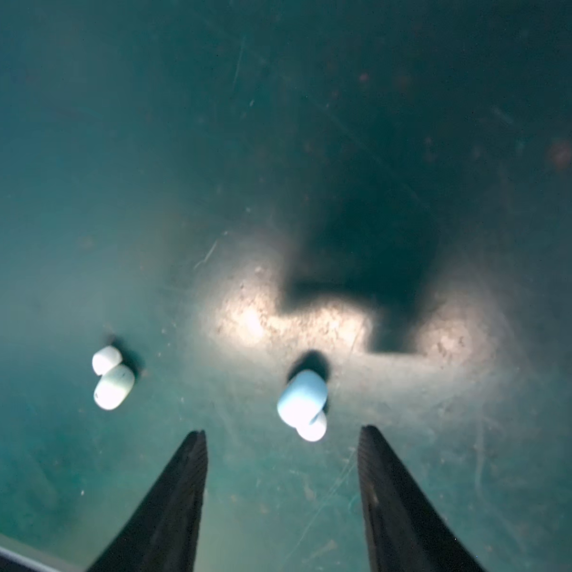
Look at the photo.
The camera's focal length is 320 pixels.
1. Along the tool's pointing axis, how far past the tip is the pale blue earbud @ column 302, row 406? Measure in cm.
About 2.1 centimeters
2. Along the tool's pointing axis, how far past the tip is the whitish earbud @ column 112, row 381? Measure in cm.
About 4.7 centimeters
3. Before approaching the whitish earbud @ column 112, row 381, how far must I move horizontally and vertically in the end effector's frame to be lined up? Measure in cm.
7.8 centimeters left / 2.1 centimeters down
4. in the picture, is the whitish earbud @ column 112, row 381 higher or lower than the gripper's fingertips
Higher
